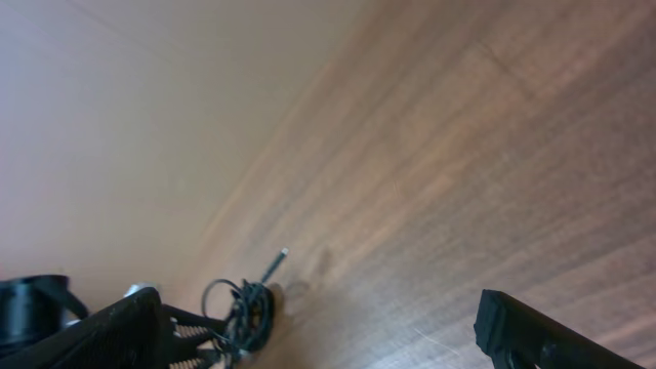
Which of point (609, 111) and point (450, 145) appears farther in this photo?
point (450, 145)

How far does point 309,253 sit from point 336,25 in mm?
372

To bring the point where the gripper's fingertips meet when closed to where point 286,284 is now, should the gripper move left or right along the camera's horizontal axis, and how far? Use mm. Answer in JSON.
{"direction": "left", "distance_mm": 42}

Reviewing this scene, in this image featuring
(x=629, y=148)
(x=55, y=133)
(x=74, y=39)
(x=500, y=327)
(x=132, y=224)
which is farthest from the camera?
(x=132, y=224)

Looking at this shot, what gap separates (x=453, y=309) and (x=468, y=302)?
1.1cm

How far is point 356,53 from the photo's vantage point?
465mm

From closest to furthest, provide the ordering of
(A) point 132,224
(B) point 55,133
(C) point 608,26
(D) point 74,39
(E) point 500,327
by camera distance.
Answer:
(E) point 500,327
(C) point 608,26
(D) point 74,39
(B) point 55,133
(A) point 132,224

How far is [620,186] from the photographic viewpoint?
0.153 metres

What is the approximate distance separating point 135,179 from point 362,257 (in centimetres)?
57.1

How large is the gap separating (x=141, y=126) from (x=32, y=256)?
1.564 ft

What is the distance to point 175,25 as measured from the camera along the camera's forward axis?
49.8 centimetres

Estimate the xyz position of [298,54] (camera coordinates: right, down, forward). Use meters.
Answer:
(-0.043, -0.213, 0.550)

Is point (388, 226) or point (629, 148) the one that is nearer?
point (629, 148)

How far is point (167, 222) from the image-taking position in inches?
29.68

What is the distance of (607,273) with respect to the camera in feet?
0.475

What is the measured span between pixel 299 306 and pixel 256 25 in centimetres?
41.9

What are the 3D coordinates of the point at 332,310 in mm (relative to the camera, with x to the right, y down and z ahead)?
(7, 110, 287)

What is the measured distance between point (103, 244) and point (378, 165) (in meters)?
0.747

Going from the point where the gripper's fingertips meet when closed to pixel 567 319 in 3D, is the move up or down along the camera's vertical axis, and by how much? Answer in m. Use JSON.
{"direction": "down", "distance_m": 0.027}

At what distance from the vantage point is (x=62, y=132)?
584 mm

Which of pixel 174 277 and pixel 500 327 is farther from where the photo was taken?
pixel 174 277

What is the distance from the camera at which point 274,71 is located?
1.847ft

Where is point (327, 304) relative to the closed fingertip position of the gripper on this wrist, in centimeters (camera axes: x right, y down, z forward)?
(0.2, 7.3, 20.0)

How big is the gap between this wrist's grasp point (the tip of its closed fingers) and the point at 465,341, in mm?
129

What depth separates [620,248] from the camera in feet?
0.473

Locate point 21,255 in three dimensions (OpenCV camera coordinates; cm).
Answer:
(-70.1, 16.7, 76.0)

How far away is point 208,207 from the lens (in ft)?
2.427
